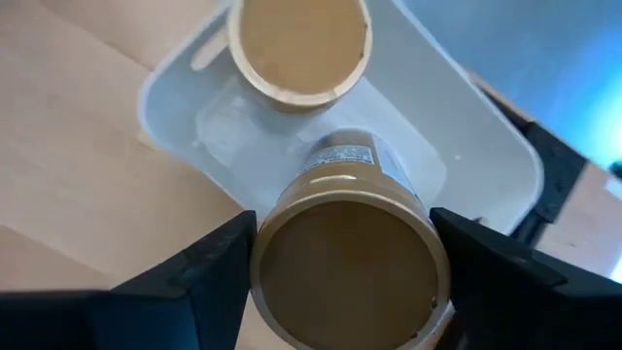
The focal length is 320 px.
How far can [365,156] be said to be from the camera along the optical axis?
0.119 m

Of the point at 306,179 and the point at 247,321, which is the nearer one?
the point at 306,179

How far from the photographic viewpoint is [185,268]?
65 mm

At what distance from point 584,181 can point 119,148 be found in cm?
38.5

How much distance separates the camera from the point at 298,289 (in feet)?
0.297

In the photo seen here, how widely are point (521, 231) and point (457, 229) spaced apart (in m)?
0.207

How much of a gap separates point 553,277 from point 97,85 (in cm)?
26.7

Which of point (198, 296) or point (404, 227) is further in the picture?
point (404, 227)

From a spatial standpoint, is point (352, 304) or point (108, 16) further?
point (108, 16)

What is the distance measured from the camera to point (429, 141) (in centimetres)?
24.9

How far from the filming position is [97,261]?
0.222 meters

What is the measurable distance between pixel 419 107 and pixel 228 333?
21.3 cm

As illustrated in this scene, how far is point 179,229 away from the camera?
0.230m

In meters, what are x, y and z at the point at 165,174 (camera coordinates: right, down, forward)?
(-0.106, -0.002, 0.227)

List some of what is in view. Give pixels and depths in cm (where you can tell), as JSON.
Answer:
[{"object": "tan cylinder", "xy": [346, 267], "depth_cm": 8.8}, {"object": "white tub", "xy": [486, 146]}]

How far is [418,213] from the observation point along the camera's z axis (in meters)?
0.084

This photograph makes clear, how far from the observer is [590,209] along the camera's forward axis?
0.278 metres

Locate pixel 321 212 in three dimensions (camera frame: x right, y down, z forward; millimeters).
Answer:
(3, 10, 85)
